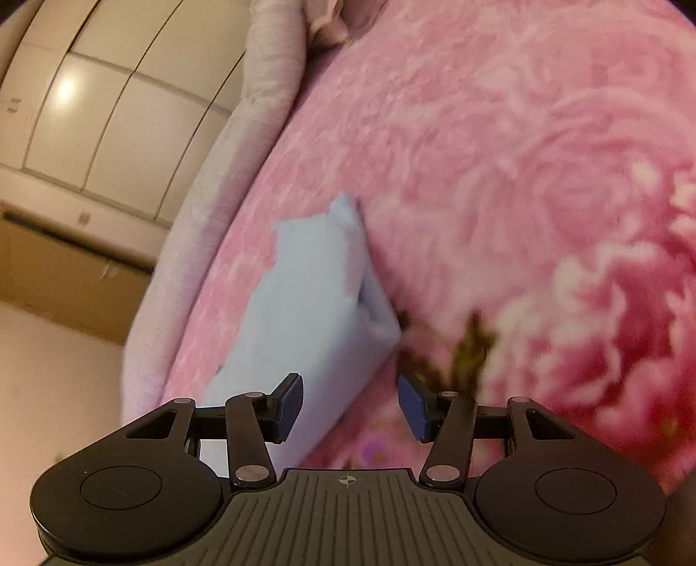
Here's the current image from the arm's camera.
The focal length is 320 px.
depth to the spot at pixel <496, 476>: 2 inches
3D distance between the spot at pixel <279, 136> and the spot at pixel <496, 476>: 30 inches
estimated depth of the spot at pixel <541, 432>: 3 inches
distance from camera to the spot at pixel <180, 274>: 32 inches
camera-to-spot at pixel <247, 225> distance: 25 inches
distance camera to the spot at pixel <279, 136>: 26 inches
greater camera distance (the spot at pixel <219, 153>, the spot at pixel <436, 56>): the spot at pixel <219, 153>
